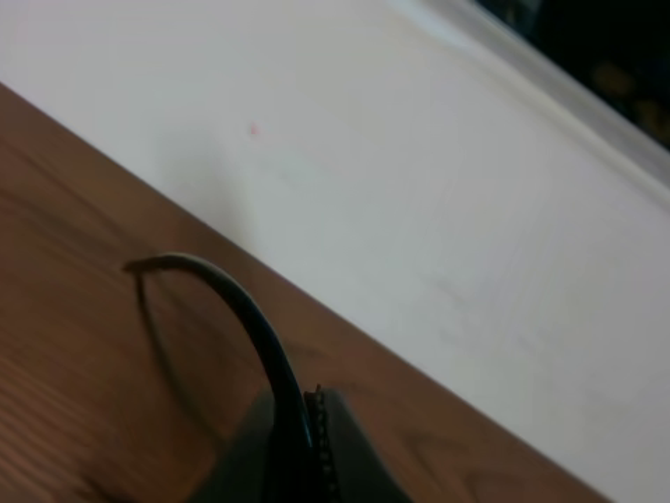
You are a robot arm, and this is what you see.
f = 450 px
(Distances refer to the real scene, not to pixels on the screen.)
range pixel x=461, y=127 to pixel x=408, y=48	8.6 centimeters
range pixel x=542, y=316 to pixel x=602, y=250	10.5 centimeters
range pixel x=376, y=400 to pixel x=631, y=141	38.9 centimeters
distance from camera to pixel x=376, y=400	58.1 centimeters
